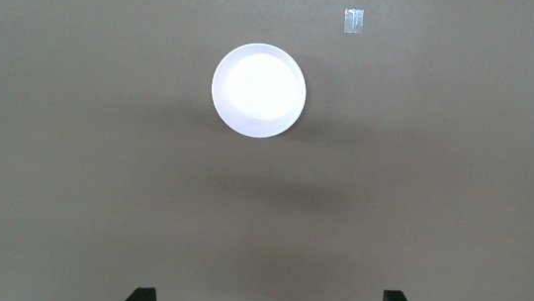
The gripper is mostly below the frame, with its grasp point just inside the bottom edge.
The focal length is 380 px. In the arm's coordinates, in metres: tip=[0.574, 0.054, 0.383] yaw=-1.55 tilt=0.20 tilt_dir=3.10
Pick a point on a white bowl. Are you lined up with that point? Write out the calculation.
White bowl: pixel (258, 85)
Where the gripper would land: (290, 119)
Offset right in the image ≈ -0.042 m
Offset up in the image ≈ 0.045 m
Image right, in the arm's axes = (cos(yaw), sin(yaw)) = (cos(-1.55), sin(-1.55)) = (0.021, -1.000)
Image up, in the arm's axes = (-sin(yaw), cos(yaw)) = (1.000, 0.021)
Move = offset right × image right + offset up × image up = -0.042 × (0.021, -1.000) + 0.045 × (1.000, 0.021) = (0.044, 0.043) m
Goal = tip + move = (0.574, 0.054) + (0.044, 0.043) = (0.618, 0.097) m
Distance to move = √(0.044² + 0.043²) = 0.062 m
Lined up (within 0.02 m)? 0.062 ≥ 0.02, so no
